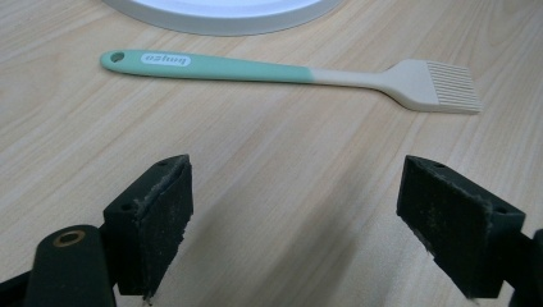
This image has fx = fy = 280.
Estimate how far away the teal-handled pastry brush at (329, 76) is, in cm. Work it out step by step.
Real size ≈ 20.2 cm
Edge pixels: (100, 56), (474, 90)
Apparent size = √((474 − 100)² + (90 − 56)²) = 376 px
Depth = focal length × real size ÷ apparent size = 280 × 20.2 ÷ 376 = 15.0 cm
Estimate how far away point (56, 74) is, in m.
0.140
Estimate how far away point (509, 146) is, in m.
0.147
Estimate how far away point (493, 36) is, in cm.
18.5
